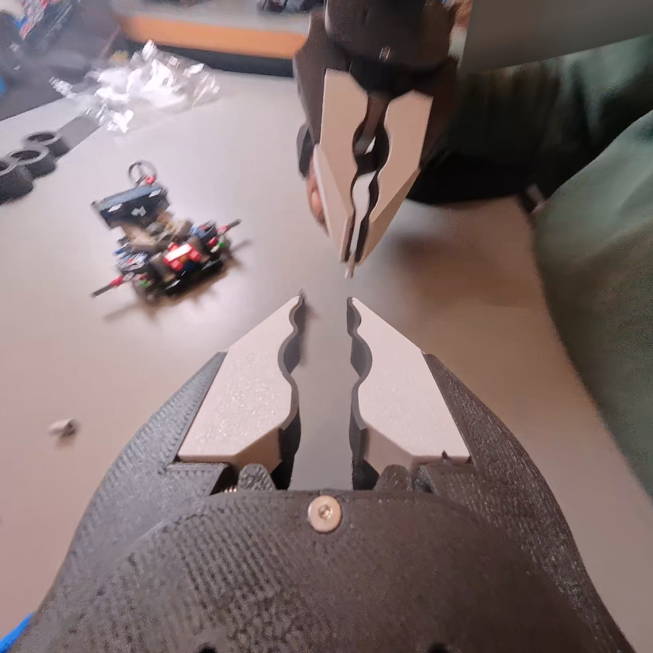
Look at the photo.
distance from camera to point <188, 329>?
Approximately 21 cm
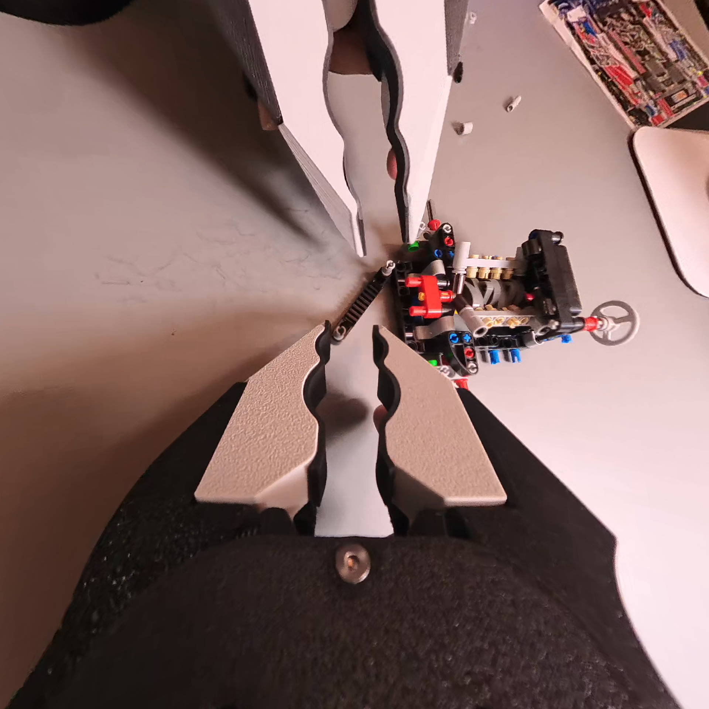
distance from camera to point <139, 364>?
Approximately 14 cm
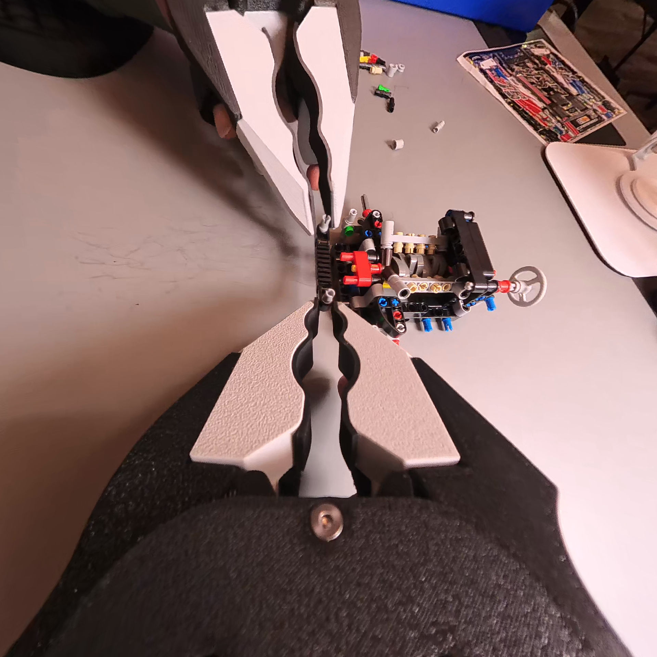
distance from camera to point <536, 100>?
Approximately 33 cm
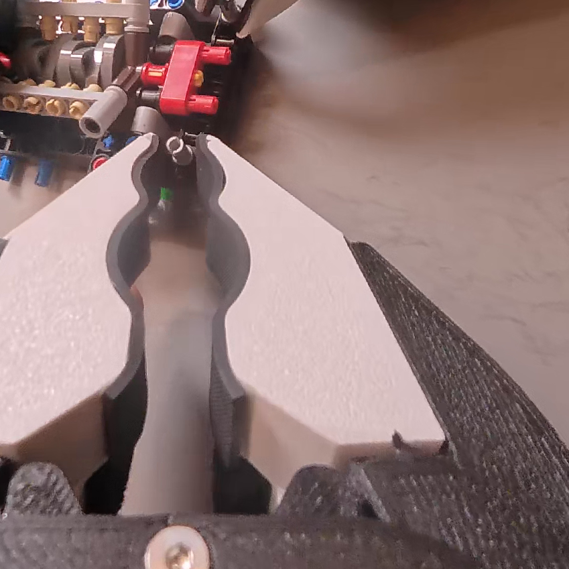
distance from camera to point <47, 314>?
Approximately 8 cm
